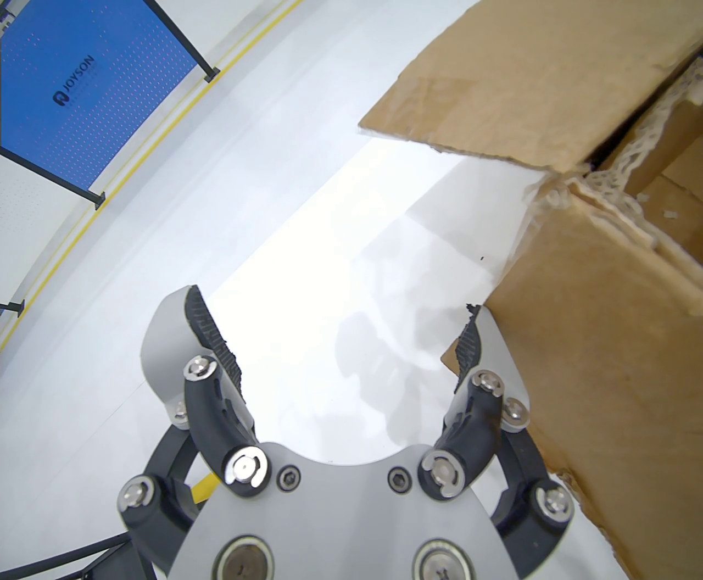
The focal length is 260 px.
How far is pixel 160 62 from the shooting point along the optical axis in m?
1.765

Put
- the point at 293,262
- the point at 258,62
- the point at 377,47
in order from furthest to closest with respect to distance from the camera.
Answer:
the point at 258,62
the point at 377,47
the point at 293,262

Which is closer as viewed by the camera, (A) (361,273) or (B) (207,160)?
(A) (361,273)

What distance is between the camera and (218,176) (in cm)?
156.1

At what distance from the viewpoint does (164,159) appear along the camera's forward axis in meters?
1.872

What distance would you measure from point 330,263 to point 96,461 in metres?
1.930

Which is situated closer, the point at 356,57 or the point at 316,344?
the point at 316,344

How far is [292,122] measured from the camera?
4.732 ft

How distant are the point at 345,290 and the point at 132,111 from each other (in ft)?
8.677

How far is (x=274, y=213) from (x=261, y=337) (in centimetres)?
114.9

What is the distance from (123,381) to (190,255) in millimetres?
786

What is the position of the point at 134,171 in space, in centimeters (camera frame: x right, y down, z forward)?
(-164.7, -99.0, 200.6)

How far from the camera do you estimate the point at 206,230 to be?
1.467 m

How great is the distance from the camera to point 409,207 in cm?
26.2

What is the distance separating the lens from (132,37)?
1.585 m

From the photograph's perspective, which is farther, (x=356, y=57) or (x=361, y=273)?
(x=356, y=57)

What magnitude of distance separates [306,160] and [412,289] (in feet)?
4.266

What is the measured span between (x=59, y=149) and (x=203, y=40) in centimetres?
133.8

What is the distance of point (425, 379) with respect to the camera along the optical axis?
211 mm

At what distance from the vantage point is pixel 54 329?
1843mm

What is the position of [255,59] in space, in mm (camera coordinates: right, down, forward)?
(-611, -1695, 1795)

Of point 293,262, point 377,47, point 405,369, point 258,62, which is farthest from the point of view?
point 258,62

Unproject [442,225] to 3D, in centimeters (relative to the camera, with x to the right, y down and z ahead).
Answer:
(9.5, -6.6, 24.4)
